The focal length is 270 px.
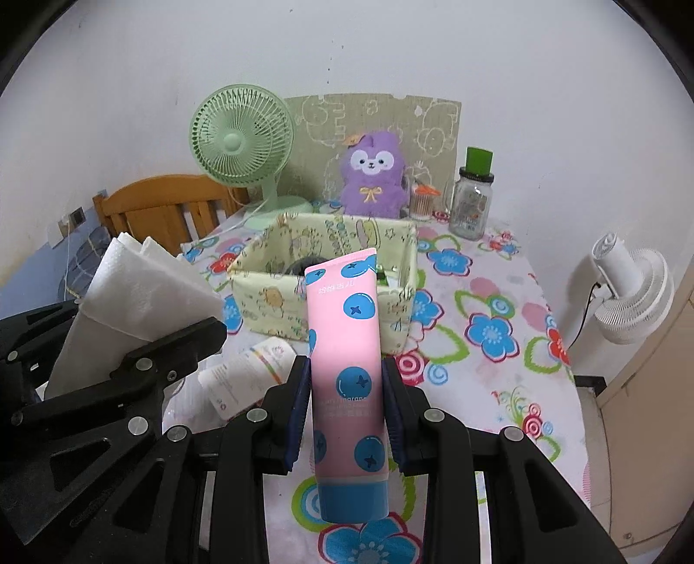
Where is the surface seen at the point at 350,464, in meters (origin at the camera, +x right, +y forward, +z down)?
(0.002, 0.087, 0.063)

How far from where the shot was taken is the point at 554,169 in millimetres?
450

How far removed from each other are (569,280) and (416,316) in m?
0.66

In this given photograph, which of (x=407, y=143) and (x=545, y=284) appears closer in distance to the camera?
(x=407, y=143)

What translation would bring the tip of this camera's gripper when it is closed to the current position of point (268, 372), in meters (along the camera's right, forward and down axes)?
(-0.082, 0.139, 0.044)

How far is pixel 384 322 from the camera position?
0.26 meters

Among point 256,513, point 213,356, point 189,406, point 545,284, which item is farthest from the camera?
point 545,284

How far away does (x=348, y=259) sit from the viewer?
155 millimetres

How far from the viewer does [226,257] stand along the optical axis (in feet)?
1.59

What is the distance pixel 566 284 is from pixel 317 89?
0.89 meters

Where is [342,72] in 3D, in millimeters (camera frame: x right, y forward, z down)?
(-5, 451, -514)

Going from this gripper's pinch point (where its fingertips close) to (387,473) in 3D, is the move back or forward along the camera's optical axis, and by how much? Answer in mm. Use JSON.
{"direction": "back", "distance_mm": 37}

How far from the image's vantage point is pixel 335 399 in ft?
0.32

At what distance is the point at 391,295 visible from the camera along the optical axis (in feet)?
0.79

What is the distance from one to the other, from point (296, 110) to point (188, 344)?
0.65 metres

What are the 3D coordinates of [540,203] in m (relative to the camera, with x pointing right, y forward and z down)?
(0.501, 0.519, -0.241)

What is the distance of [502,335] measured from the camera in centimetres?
31.4

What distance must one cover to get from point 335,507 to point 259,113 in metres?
0.51

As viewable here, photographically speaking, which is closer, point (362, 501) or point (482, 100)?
point (362, 501)

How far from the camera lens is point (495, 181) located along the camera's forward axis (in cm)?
53.2

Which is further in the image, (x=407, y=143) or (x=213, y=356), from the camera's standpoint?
(x=407, y=143)

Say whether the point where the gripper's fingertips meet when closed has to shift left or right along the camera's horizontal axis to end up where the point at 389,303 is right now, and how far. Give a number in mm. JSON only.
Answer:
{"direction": "right", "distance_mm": 40}

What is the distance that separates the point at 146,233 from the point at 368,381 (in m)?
1.19

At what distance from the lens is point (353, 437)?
0.09m

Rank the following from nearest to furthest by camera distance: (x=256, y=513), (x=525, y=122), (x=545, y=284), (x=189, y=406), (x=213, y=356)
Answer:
1. (x=256, y=513)
2. (x=189, y=406)
3. (x=213, y=356)
4. (x=525, y=122)
5. (x=545, y=284)

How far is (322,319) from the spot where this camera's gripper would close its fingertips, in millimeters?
28

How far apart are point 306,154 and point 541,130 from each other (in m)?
0.60
